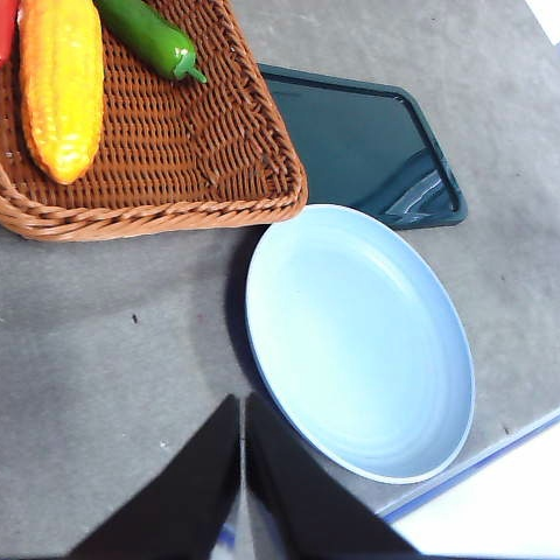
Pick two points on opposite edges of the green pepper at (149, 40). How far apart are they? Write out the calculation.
Physical size ≈ 3.1 cm
Edges: (137, 56), (167, 21)
Size in pixels = √((167 - 137)² + (56 - 21)²) = 46 px
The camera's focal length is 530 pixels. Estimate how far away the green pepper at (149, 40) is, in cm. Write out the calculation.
Depth = focal length · physical size / size in pixels = 530 · 3.1 / 46 = 35.7 cm
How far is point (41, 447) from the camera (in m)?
0.26
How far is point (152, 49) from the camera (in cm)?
36.3
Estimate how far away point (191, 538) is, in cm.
7.0
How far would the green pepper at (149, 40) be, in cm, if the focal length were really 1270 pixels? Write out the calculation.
Depth = focal length · physical size / size in pixels = 1270 · 3.1 / 46 = 85.6 cm
